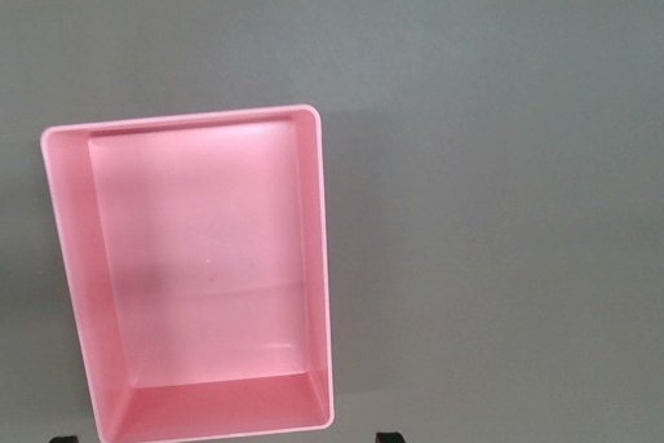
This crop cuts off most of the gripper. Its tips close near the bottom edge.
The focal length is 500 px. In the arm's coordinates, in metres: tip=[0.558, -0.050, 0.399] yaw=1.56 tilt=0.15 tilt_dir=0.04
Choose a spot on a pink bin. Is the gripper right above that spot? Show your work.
Pink bin: at (190, 215)
Going straight down, the gripper lands at: (244, 217)
Error right in the picture ≈ -0.059 m
Error up in the picture ≈ 0.003 m
Picture right, in the arm's axes = (cos(yaw), sin(yaw)) = (cos(1.56), sin(1.56)) = (0.011, 1.000)
Picture up, in the arm's axes = (-sin(yaw), cos(yaw)) = (-1.000, 0.011)
Move = error right · picture right + error up · picture up = -0.059 · (0.011, 1.000) + 0.003 · (-1.000, 0.011) = (-0.004, -0.059) m
New position = tip + move = (0.558, -0.050) + (-0.004, -0.059) = (0.554, -0.109) m
Distance to move = √((-0.004)² + (-0.059)²) = 0.059 m
Lined up (within 0.02 m)? 0.059 ≥ 0.02, so no
